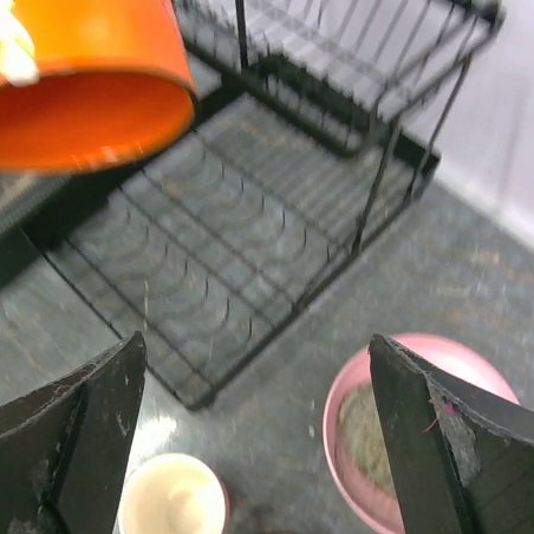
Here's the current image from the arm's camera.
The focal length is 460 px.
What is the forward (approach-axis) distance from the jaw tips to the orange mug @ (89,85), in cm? ~10 cm.
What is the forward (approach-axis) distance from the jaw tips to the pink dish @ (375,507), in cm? ~4 cm.
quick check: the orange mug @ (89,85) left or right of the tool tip Left.
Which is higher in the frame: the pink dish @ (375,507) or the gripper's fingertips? The gripper's fingertips.
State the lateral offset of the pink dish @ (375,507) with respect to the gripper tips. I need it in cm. Right: 10 cm.
